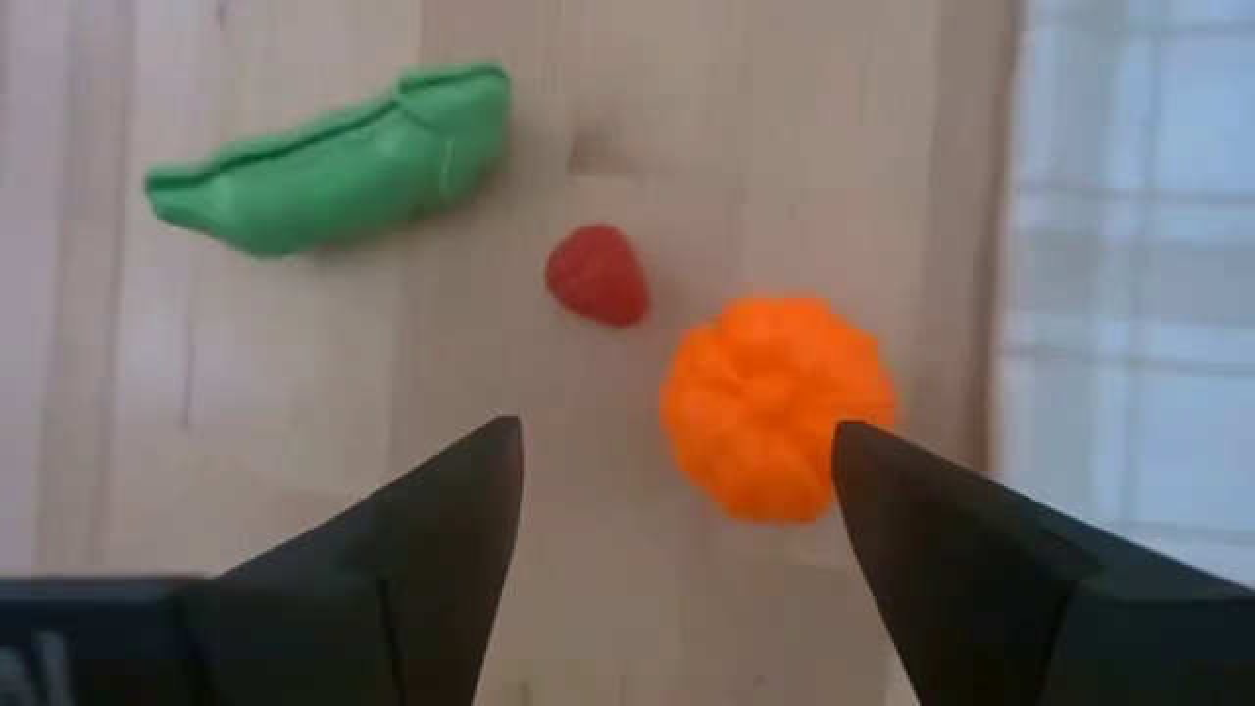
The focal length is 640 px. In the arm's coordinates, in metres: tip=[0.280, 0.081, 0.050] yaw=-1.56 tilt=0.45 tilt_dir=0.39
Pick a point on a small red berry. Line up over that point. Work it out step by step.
Small red berry: at (595, 275)
Going straight down, the gripper lands at: (695, 441)
Gap right in the picture ≈ -0.026 m
Gap up in the picture ≈ 0.039 m
Picture right, in the arm's axes = (cos(yaw), sin(yaw)) = (cos(-1.56), sin(-1.56)) = (0.011, -1.000)
Picture up, in the arm's axes = (-sin(yaw), cos(yaw)) = (1.000, 0.011)
Move = gap right × picture right + gap up × picture up = -0.026 × (0.011, -1.000) + 0.039 × (1.000, 0.011) = (0.039, 0.026) m
Goal = tip + move = (0.280, 0.081) + (0.039, 0.026) = (0.319, 0.107) m
Distance to move = √(0.039² + 0.026²) = 0.047 m
Lined up to begin with (within 0.02 m)? 0.047 ≥ 0.02, so no
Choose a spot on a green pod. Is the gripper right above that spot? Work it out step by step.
Green pod: at (324, 157)
Going straight down, the gripper lands at: (695, 441)
Gap right in the picture ≈ -0.094 m
Gap up in the picture ≈ 0.069 m
Picture right, in the arm's axes = (cos(yaw), sin(yaw)) = (cos(-1.56), sin(-1.56)) = (0.011, -1.000)
Picture up, in the arm's axes = (-sin(yaw), cos(yaw)) = (1.000, 0.011)
Move = gap right × picture right + gap up × picture up = -0.094 × (0.011, -1.000) + 0.069 × (1.000, 0.011) = (0.068, 0.095) m
Goal = tip + move = (0.280, 0.081) + (0.068, 0.095) = (0.348, 0.176) m
Distance to move = √(0.068² + 0.095²) = 0.117 m
Lined up (within 0.02 m)? 0.117 ≥ 0.02, so no
